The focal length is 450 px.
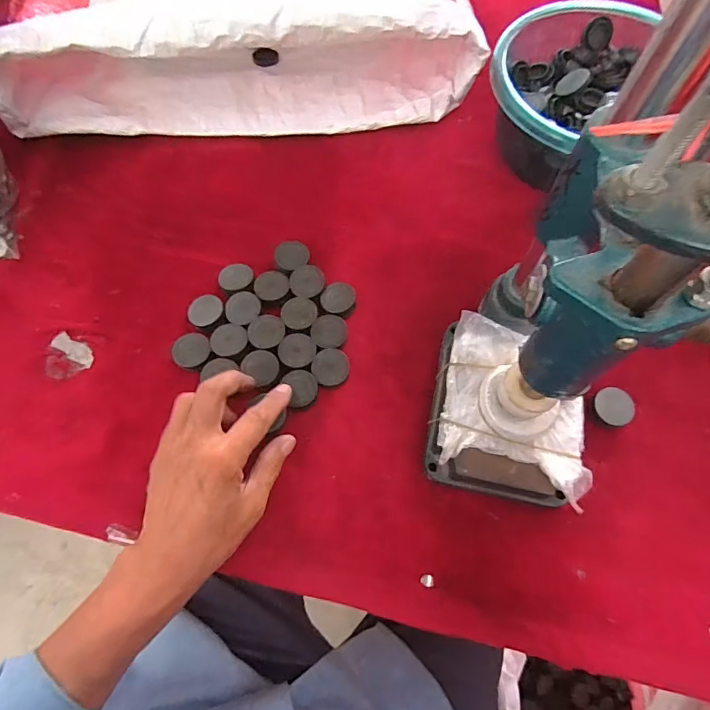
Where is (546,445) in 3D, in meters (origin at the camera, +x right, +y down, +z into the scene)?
(0.147, 0.070, 0.347)

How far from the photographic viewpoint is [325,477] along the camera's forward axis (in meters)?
0.371

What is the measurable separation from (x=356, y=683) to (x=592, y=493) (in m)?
0.292

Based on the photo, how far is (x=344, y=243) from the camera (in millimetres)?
459

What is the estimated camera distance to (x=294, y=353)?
1.302 feet

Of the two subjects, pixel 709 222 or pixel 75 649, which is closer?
pixel 709 222

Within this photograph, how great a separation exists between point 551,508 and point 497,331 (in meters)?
0.148

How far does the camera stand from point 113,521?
1.171ft

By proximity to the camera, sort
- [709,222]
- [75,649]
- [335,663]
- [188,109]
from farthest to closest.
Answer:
[188,109]
[335,663]
[75,649]
[709,222]

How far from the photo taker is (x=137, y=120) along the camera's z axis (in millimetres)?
492

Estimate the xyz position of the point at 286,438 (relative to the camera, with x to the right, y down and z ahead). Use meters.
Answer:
(-0.055, 0.068, 0.364)

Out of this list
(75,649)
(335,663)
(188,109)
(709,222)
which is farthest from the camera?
(188,109)

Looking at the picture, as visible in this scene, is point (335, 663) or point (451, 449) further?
point (335, 663)

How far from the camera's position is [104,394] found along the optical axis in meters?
0.399

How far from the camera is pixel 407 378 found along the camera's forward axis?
40.1 centimetres

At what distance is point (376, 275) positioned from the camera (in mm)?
446

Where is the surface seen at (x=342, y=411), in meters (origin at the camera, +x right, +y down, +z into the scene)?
(-0.011, 0.048, 0.388)

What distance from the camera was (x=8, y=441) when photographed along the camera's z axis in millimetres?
376

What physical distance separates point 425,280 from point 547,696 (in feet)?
2.224

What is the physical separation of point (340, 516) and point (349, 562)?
3.4 centimetres

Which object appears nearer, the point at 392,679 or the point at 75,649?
the point at 75,649

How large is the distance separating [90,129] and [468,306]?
0.446m

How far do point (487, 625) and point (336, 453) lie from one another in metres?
0.170
